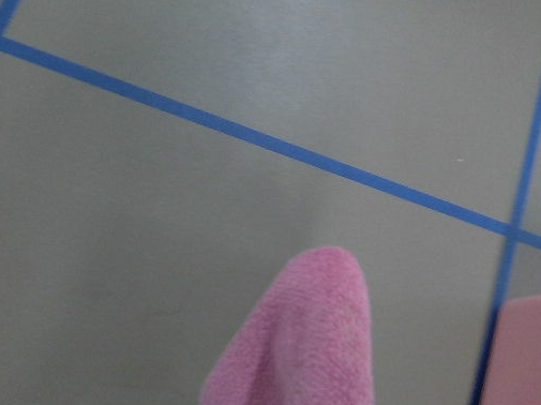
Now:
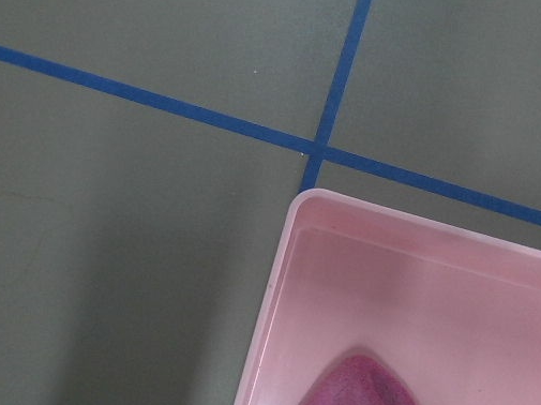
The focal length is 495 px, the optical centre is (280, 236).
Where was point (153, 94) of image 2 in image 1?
[377, 176]
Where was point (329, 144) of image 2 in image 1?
[521, 227]
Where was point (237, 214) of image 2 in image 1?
[454, 291]
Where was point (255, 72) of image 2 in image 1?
[461, 160]
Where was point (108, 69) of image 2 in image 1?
[336, 150]
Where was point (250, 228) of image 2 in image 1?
[465, 304]
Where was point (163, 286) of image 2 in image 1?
[393, 363]
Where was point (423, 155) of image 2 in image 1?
out of view
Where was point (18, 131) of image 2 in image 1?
[252, 207]
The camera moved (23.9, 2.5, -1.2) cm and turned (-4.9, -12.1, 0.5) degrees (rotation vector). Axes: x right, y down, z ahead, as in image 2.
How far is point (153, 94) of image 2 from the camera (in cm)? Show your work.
In image 1: (377, 176)
Lens distortion: small
Without the rotation = (377, 176) rotated by (4.9, 12.1, -0.5) degrees = (494, 125)
Parallax in x = 494 - 153 = 341 px
Pixels from centre = 494 - 280 = 214 px
Depth = (focal length * move right - pixels from centre * move ahead) / parallax = (495 * 23.9 - 214 * (-1.2)) / 341 = (11830.5 - (-256.8)) / 341 = 12087.3 / 341 = 35.4 cm
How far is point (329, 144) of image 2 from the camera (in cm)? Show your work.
In image 1: (521, 227)
Lens distortion: small
Without the rotation = (521, 227) rotated by (4.9, 12.1, -0.5) degrees = (669, 177)
Parallax in x = 669 - 329 = 340 px
Pixels from centre = 669 - 280 = 389 px
Depth = (focal length * move right - pixels from centre * move ahead) / parallax = (495 * 23.9 - 389 * (-1.2)) / 340 = (11830.5 - (-466.8)) / 340 = 12297.3 / 340 = 36.2 cm
